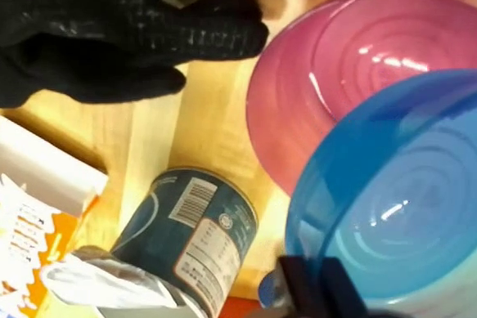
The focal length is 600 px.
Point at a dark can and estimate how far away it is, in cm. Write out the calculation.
Location: (191, 228)
Endpoints: (141, 202), (240, 264)
Size in the image = sqrt((240 - 141)^2 + (264 - 202)^2) = 117 px
Physical size ≈ 6.9 cm
Depth = focal length * physical size / size in the image = 600 * 6.9 / 117 = 35.4 cm
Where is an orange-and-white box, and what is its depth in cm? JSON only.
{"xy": [35, 187], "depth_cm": 40.2}
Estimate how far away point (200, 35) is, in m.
0.260
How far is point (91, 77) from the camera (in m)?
0.265
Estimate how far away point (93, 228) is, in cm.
45.6
